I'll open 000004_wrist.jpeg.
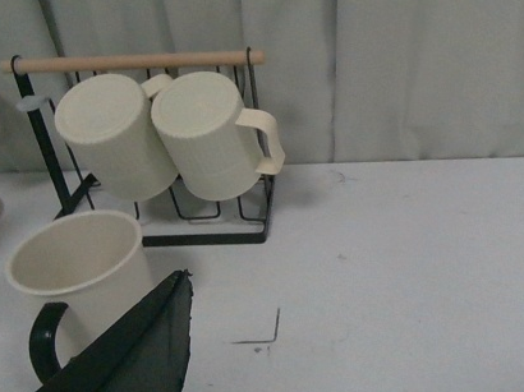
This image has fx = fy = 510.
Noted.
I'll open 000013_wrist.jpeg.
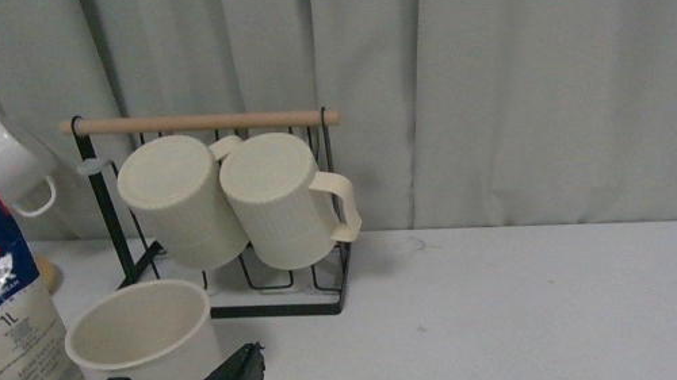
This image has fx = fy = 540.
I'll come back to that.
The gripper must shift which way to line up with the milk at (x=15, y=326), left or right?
left
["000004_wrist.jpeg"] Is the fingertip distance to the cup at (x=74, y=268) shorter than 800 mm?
yes
